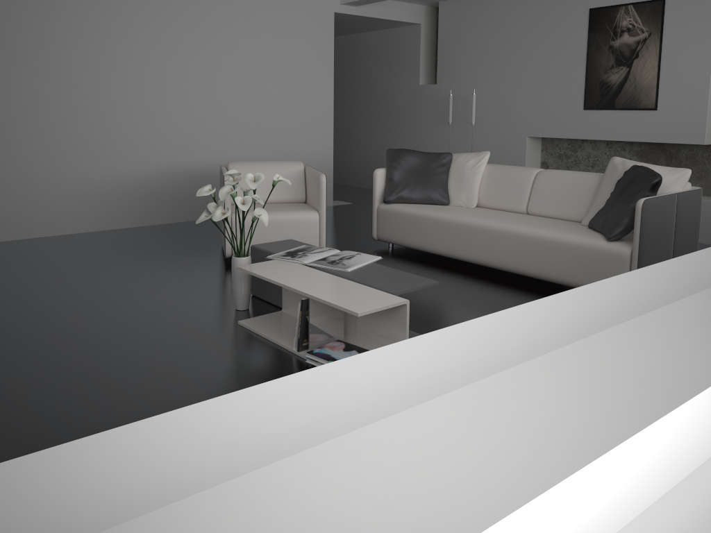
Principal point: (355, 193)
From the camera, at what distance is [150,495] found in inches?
16.2

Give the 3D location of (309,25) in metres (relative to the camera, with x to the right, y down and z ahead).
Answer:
(-0.52, -1.89, 6.87)

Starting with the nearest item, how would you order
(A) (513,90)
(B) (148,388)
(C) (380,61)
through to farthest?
(B) (148,388), (A) (513,90), (C) (380,61)

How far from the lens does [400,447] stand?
36 cm

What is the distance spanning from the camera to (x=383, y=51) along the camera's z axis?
8536 mm

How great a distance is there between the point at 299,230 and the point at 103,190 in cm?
224

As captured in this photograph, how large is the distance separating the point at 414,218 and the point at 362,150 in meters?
4.43

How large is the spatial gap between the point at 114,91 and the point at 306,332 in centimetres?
378

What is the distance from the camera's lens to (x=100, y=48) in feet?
18.1

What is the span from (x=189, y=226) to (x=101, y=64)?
170 cm

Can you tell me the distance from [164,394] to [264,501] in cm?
234

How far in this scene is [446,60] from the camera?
25.1 feet

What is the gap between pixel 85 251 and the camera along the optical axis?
486 cm

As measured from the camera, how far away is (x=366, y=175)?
9.03 m

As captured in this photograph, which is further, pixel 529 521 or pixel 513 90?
pixel 513 90

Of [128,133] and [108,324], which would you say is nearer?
[108,324]

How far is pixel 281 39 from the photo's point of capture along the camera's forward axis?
6.67 m

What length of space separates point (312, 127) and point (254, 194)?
380cm

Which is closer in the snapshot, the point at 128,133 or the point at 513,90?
the point at 128,133

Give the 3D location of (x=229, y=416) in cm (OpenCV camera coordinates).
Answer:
(-11, 19, 52)

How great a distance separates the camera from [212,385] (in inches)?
99.3

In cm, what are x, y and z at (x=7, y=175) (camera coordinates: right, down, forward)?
(-294, -15, 517)

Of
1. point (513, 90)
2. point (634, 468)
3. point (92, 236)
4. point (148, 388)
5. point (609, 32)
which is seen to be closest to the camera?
point (634, 468)
